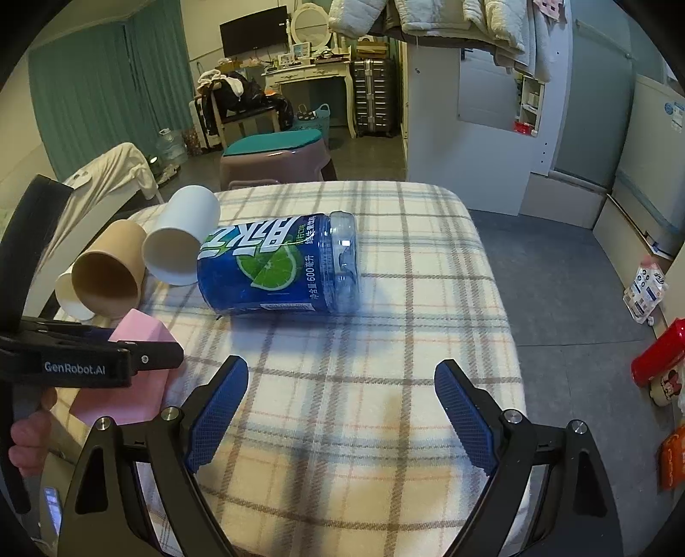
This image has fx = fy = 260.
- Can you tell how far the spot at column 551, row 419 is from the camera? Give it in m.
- Estimated at 0.506 metres.
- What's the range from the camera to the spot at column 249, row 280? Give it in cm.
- The spot at column 249, row 280 sits about 15.9 centimetres away.
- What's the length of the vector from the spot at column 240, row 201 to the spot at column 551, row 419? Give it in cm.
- Around 90.6 centimetres.
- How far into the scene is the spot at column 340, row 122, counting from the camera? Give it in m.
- Estimated at 2.059 metres.
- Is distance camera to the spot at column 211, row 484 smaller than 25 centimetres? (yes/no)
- yes
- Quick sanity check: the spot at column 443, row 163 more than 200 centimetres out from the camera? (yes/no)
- no
